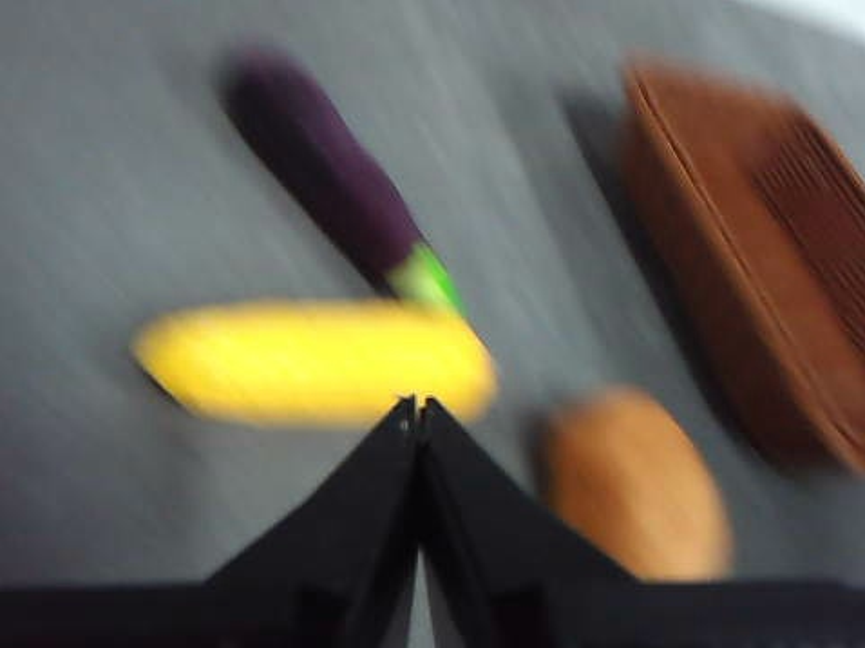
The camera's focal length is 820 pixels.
Operator: Advance the TCP 30 centimeters along its approach direction: would it remain short of the corn near (315, 361)?
[A] No
[B] Yes
Robot: A
Operator: Could you tell me how far to the left or right the corn near (315, 361) is from the fingers?
[A] right: 3.6 centimeters
[B] left: 3.6 centimeters
Robot: B
